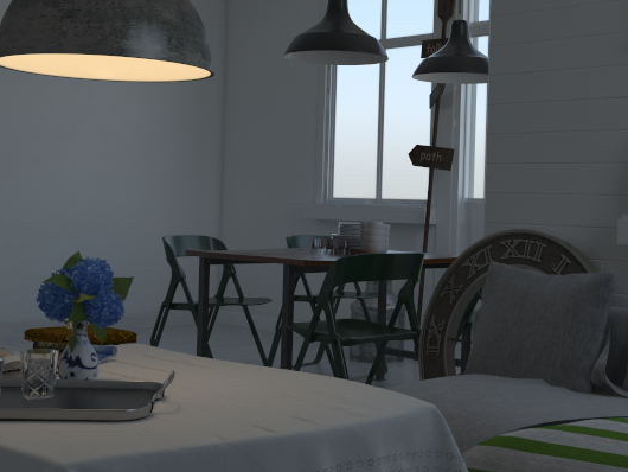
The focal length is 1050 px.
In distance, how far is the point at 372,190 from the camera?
9204 mm

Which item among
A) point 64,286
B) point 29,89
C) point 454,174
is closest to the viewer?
point 64,286

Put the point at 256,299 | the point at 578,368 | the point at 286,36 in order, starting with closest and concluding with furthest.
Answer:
the point at 578,368
the point at 256,299
the point at 286,36

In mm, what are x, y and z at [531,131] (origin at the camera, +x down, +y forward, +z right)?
(-510, 5045, 1057)

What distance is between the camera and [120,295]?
2892mm

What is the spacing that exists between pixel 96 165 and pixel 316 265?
459 cm

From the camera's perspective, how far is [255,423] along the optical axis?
8.23 ft

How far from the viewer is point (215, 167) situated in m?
10.6

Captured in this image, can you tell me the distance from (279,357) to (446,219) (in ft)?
5.70

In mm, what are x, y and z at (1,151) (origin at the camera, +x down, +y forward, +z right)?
(-727, 9115, -2660)

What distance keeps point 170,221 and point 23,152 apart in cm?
165

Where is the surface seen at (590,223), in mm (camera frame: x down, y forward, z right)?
(-57, 4801, 1280)

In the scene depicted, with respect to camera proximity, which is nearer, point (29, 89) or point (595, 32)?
point (595, 32)

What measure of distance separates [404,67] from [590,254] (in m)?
4.42

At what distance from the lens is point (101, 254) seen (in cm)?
981

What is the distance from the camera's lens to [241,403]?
2.73 metres

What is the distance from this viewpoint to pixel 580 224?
4.84 metres

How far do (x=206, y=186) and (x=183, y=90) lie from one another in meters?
0.98

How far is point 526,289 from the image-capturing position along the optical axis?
437 cm

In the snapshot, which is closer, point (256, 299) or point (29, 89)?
point (256, 299)

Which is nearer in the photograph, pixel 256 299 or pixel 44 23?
pixel 44 23

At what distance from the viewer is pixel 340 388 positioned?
9.76ft

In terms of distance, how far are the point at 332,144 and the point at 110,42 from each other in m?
6.95
